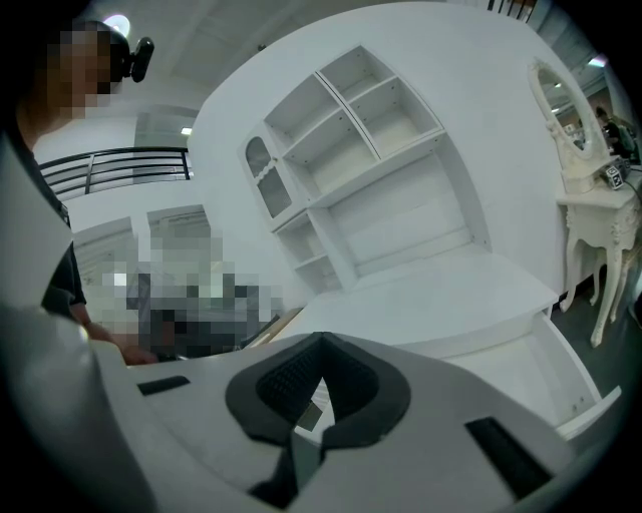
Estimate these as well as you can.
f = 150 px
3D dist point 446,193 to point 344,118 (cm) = 63.1
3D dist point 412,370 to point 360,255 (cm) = 89.6
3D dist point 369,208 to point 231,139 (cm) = 152.9
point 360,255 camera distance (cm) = 92.7
